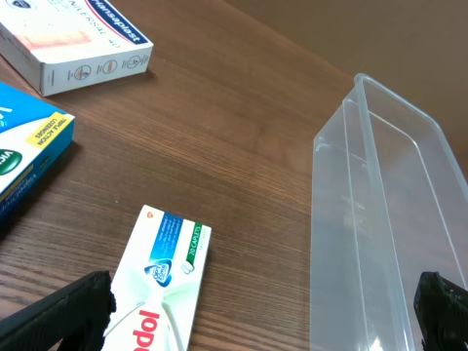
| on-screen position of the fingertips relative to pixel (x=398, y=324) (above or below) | above |
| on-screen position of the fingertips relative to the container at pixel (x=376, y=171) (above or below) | below |
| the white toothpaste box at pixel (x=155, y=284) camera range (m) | 0.188 |
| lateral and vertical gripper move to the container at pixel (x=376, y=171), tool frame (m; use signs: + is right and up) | 0.086, -0.032 |
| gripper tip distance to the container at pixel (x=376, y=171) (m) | 0.177 |
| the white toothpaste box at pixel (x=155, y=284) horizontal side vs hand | left |
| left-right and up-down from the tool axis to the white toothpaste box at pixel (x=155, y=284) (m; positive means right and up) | -0.065, -0.069 |
